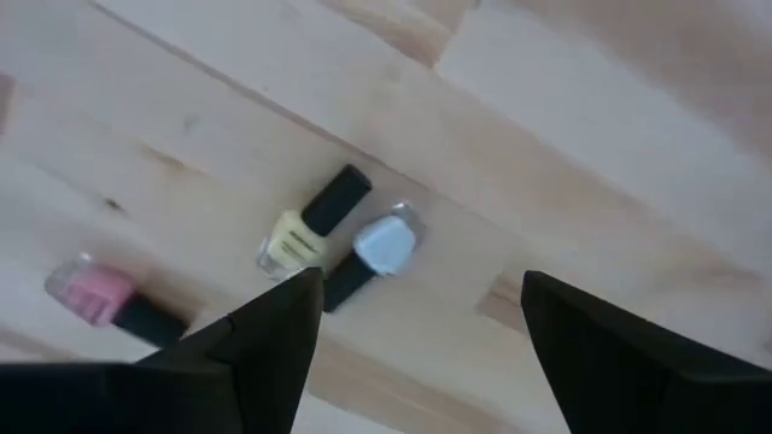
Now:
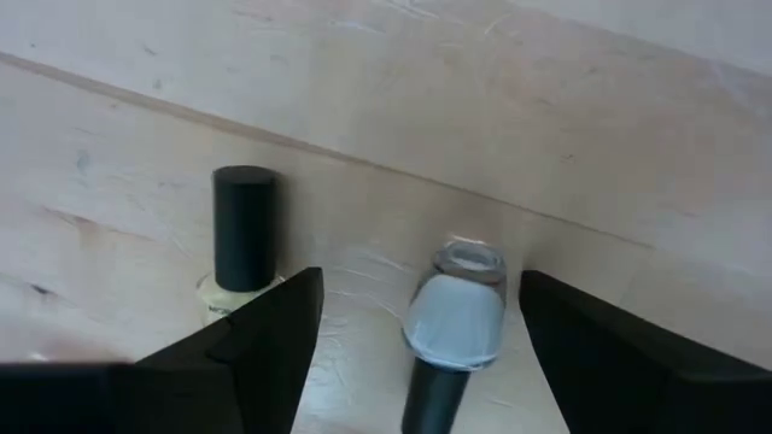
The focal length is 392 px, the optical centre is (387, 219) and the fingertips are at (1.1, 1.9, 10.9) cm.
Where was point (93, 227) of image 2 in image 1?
[180, 167]
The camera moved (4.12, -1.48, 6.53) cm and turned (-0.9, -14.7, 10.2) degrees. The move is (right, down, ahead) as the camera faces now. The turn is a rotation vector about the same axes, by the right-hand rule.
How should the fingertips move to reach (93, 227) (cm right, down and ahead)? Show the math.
In image 1: (180, 167)
Lens distortion: small
With the camera's turn undone = (180, 167) rotated by (0.9, 14.7, -10.2) degrees = (289, 192)
Shift in x = 289 − 93 = 196 px
Pixels from centre = 289 − 387 = -98 px
Depth = (focal length × move right − pixels from centre × move ahead) ÷ shift = (392 × 4.12 − (-98) × 6.53) ÷ 196 = (1615.04 − (-639.94)) ÷ 196 = 2254.98 ÷ 196 = 11.5 cm
Right of the camera = (x − centre x) × depth ÷ focal length = (93 − 387) × 11.5 ÷ 392 = -8.6 cm
Down from the camera = (y − centre y) × depth ÷ focal length = (227 − 219) × 11.5 ÷ 392 = 0.2 cm
From the fingertips = (right, down, depth) − fingertips = (-8.6, 0.2, 11.5) − (1.1, 1.9, 10.9) = (-9.7, -1.7, 0.6) cm
Between the fingers? no
